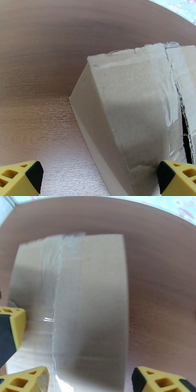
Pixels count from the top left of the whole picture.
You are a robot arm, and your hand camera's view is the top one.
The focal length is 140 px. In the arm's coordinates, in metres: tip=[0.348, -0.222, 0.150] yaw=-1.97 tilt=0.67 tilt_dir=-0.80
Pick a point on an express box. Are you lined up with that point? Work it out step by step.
Express box: pixel (140, 103)
Where the gripper would land if lowered straight down: (77, 139)
Offset right in the picture ~ 0.019 m
Offset up in the picture ~ 0.046 m
Picture right, in the arm's axes = (cos(yaw), sin(yaw)) = (cos(-1.97), sin(-1.97)) = (-0.389, -0.921)
Picture up, in the arm's axes = (-sin(yaw), cos(yaw)) = (0.921, -0.389)
Move = offset right * picture right + offset up * picture up = 0.019 * (-0.389, -0.921) + 0.046 * (0.921, -0.389) = (0.035, -0.035) m
Goal = tip + move = (0.348, -0.222) + (0.035, -0.035) = (0.383, -0.257) m
Length of the move = sqrt(0.035**2 + (-0.035)**2) = 0.049 m
Lined up (within 0.02 m)? 0.049 >= 0.02, so no
